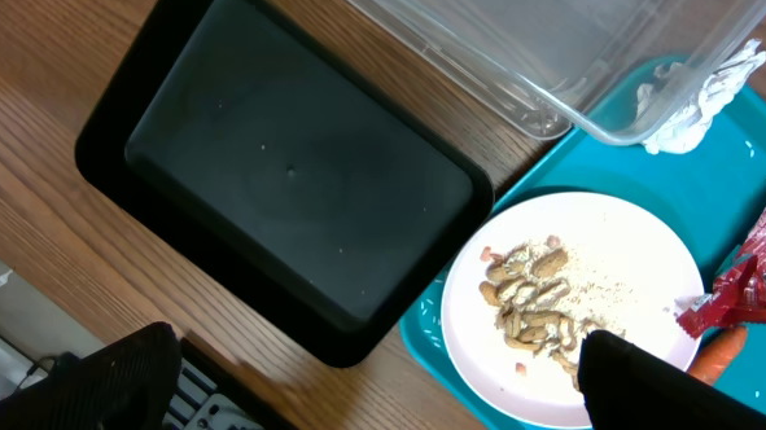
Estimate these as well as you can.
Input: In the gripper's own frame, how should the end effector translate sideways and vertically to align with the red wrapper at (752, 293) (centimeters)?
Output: right: 25.9 / down: 11.6
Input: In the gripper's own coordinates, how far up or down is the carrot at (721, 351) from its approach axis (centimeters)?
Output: down: 16.4
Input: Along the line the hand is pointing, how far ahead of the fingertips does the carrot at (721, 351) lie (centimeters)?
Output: 15.5
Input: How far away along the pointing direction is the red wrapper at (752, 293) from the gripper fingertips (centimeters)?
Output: 16.2
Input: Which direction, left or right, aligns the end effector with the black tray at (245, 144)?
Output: left
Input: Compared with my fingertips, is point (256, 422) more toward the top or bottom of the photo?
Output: bottom
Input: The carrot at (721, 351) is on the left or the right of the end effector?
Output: right
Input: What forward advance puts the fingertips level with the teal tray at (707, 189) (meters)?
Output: 0.205
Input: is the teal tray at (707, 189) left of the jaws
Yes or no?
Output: no
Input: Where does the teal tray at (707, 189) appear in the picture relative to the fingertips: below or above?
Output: above
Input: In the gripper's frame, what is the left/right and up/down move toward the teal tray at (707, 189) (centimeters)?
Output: right: 23.7 / down: 5.6
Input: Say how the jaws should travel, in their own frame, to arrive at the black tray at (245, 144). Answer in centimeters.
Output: left: 10.8 / down: 3.7 / forward: 24.8
